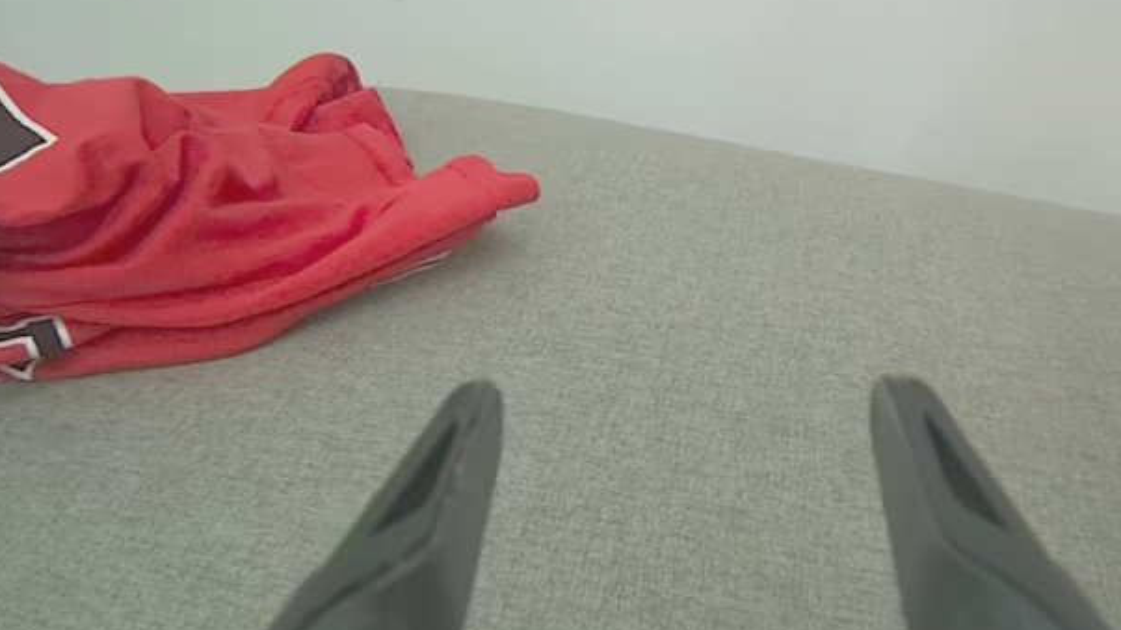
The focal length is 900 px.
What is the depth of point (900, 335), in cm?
31.5
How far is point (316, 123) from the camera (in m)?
0.418
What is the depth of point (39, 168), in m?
0.248
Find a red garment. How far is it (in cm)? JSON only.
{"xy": [51, 229], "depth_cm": 24.1}
